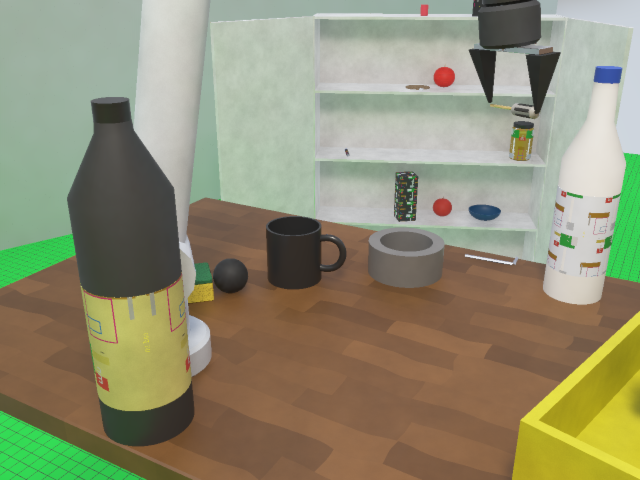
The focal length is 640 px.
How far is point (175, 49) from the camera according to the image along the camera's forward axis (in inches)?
22.79

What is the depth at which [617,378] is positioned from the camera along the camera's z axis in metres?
0.650

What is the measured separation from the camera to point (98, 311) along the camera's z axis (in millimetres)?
546

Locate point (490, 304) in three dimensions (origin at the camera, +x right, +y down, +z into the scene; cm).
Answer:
(22.6, 8.6, 85.1)

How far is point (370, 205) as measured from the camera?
9.016ft

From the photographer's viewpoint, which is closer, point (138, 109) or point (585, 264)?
point (138, 109)

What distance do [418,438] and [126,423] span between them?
0.271m

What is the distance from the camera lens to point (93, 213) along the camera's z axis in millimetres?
509

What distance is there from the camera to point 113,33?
119.82 inches

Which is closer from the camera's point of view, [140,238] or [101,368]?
[140,238]

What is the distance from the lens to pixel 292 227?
93.6 cm

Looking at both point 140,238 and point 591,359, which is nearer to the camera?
point 140,238

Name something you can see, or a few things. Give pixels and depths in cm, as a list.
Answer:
- ball (230, 275): 85.4 cm

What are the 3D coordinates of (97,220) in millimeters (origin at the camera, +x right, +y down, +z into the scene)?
(-177, -15, 510)

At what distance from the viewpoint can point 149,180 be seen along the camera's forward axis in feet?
1.718

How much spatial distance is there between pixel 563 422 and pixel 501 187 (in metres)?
2.198

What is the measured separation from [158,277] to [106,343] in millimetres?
76

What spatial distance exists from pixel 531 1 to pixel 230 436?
53.0 cm
